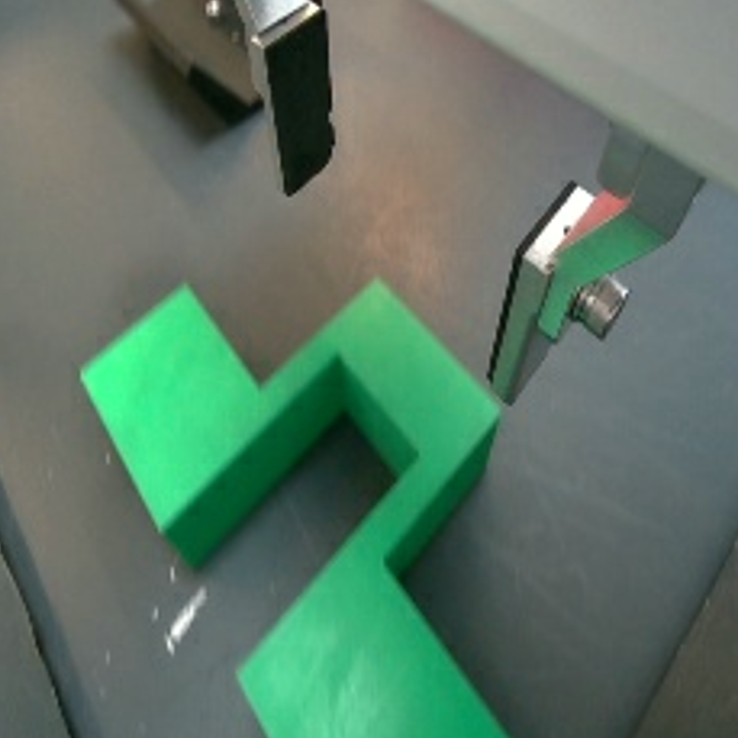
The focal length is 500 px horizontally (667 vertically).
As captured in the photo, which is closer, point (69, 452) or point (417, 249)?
point (69, 452)

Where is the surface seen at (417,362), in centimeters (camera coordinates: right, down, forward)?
(1.7, -0.2, 17.5)

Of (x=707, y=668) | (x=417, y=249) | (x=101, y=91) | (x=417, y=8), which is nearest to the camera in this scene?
(x=707, y=668)

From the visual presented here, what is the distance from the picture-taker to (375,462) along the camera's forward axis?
0.193 meters

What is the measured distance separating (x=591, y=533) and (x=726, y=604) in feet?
0.134

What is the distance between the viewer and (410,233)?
0.242 metres

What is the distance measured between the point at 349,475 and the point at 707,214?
19.8 centimetres

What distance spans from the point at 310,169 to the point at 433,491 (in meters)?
0.094

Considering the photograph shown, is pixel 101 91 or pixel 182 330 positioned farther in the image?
pixel 101 91

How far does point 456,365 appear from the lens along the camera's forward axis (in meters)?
0.174

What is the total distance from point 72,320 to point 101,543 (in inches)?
3.42

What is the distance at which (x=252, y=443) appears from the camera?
166 millimetres

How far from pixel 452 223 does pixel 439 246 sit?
0.013 meters

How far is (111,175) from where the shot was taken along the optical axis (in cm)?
27.0

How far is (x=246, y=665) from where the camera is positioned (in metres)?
0.136

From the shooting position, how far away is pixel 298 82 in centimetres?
15.9

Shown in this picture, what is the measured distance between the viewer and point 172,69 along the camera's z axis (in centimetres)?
31.0

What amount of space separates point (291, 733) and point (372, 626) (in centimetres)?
2.8

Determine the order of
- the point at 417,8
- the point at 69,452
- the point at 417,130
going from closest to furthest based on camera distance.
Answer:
the point at 69,452 → the point at 417,130 → the point at 417,8

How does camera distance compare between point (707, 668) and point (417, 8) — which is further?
point (417, 8)

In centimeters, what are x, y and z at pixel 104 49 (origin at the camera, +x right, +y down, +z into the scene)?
(-17.2, -15.6, 32.3)

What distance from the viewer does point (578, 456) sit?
0.623ft

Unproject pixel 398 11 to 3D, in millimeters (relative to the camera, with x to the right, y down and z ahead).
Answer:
(19, -178, 329)
